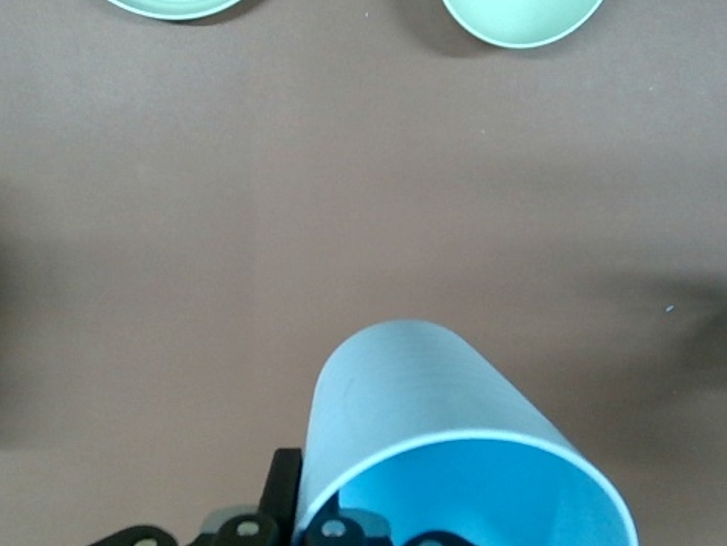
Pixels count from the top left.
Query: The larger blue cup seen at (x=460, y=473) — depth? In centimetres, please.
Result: 17.9cm
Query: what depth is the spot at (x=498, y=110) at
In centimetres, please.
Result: 50.3cm
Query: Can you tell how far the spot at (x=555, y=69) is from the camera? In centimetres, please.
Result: 49.6cm
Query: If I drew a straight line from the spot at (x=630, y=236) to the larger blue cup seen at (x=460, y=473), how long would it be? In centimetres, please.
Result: 42.7cm
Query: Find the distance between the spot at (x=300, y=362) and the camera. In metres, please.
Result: 0.558m
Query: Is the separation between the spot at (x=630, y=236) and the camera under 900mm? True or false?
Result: true
